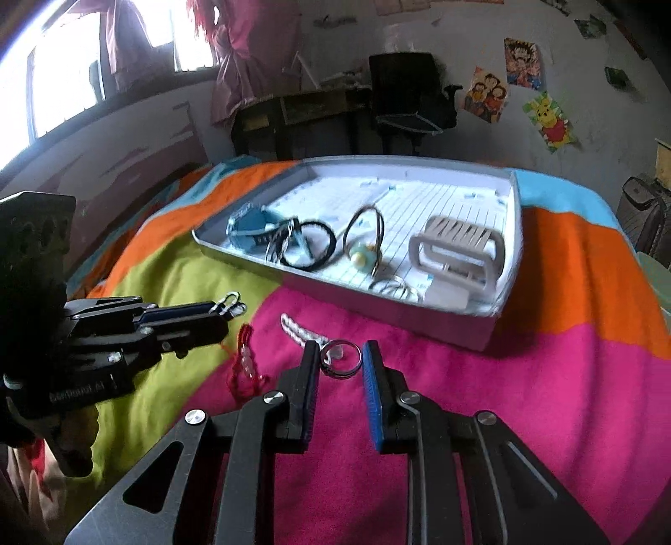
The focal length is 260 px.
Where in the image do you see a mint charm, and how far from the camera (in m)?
(361, 252), 0.201 m

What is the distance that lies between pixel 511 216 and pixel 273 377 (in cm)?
24.8

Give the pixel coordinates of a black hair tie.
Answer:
(310,247)

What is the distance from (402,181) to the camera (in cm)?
34.1

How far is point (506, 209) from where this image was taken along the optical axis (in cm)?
23.0

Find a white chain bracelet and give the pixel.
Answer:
(300, 331)

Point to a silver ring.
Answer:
(342, 364)

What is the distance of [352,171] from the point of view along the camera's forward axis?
1.267 feet

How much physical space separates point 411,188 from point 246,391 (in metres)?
0.299

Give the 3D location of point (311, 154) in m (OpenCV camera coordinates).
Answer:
(-0.187, -0.927, 1.679)

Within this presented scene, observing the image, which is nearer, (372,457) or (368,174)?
(372,457)

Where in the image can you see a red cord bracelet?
(245, 369)

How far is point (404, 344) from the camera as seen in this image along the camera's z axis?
0.157 m

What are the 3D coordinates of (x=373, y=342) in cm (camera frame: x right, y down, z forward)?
(1.7, 2.7, 11.5)

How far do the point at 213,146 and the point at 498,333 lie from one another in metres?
1.344

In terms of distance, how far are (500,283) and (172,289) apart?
0.312 m

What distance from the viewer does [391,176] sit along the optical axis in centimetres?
35.2

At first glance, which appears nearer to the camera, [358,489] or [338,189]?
[358,489]

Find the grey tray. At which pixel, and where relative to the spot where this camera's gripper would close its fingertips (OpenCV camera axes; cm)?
[424, 325], offset (5.1, -1.1, 1.8)

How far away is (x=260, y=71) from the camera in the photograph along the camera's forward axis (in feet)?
3.340

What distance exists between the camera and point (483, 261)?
0.131 m

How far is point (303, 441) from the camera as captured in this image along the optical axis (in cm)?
6.8

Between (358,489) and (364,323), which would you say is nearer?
(358,489)
